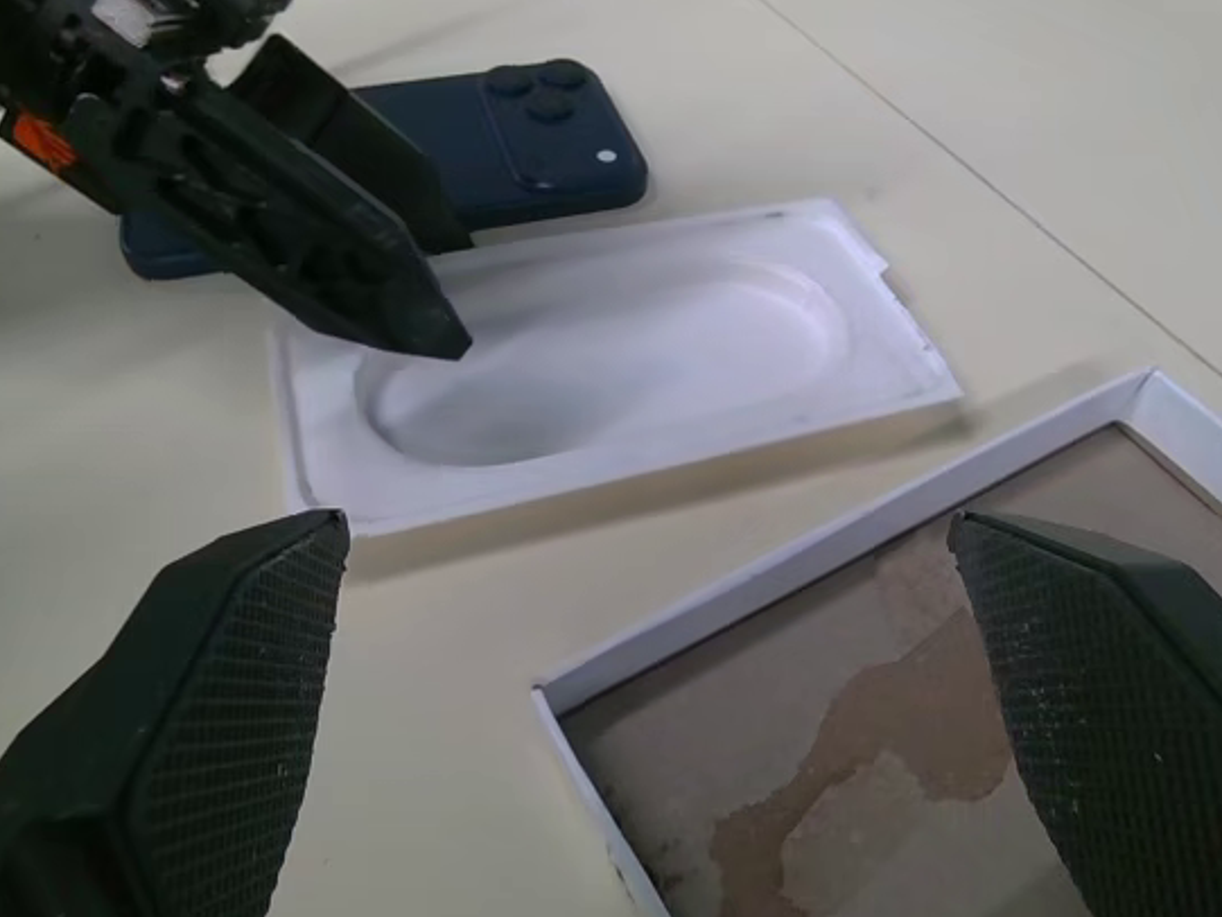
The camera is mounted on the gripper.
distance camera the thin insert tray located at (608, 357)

approx. 9.9 inches

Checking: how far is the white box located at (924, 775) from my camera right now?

approx. 7.1 inches

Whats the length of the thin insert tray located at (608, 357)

approx. 6.9 inches

